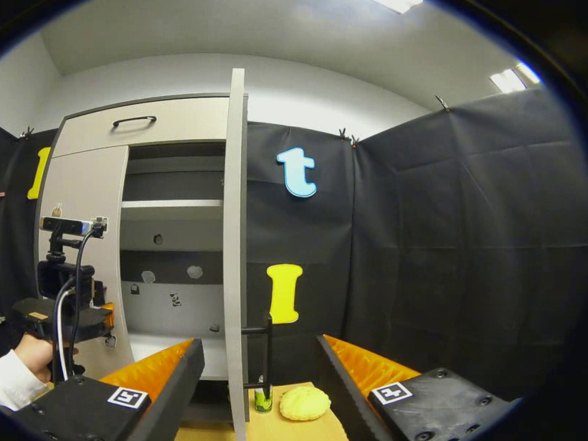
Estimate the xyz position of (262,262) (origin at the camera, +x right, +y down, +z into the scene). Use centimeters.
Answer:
(-12.5, 19.3, 91.7)

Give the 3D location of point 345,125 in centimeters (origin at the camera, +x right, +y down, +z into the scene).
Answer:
(36.2, -71.7, 139.1)

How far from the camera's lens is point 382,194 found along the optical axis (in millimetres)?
1071

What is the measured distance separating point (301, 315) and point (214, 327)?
1.380 ft

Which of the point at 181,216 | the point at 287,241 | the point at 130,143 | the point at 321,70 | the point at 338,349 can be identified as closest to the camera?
the point at 338,349

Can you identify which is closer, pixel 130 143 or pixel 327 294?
pixel 130 143

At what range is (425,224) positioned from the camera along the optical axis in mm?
849

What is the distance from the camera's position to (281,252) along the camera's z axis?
95.8cm

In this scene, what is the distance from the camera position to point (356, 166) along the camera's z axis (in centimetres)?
127.8

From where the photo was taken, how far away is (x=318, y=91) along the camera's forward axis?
143.4 centimetres

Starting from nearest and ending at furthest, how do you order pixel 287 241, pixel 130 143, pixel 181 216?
pixel 130 143
pixel 181 216
pixel 287 241

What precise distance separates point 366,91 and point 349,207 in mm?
1361

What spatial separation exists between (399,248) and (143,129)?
3.367 ft

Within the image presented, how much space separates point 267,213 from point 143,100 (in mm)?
686

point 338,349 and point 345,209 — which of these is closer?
point 338,349

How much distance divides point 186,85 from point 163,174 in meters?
0.946

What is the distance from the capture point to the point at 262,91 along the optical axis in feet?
4.122

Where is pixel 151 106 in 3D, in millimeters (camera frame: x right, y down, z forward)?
(-341, -343, 434)

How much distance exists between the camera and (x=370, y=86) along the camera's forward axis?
67.75 inches

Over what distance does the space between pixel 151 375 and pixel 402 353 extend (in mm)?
1011

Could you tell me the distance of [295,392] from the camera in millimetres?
549

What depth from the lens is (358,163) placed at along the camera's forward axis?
49.81 inches

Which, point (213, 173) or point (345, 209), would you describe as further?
point (345, 209)
